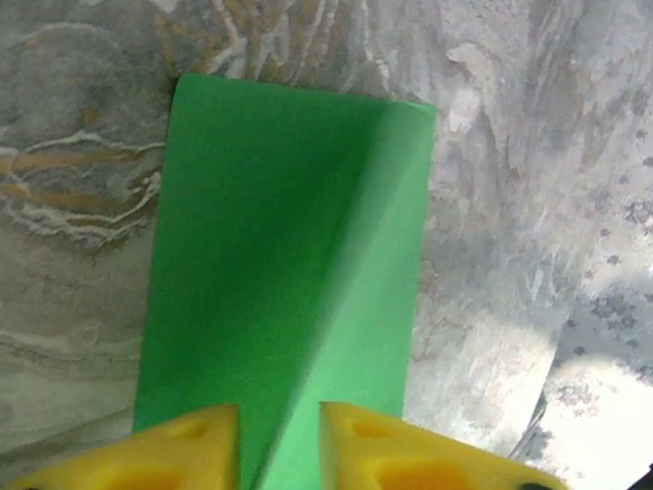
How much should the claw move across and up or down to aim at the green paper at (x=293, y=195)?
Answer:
3 millimeters to the right and 39 millimeters up
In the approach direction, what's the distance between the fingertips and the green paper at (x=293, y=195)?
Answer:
About 11 millimeters
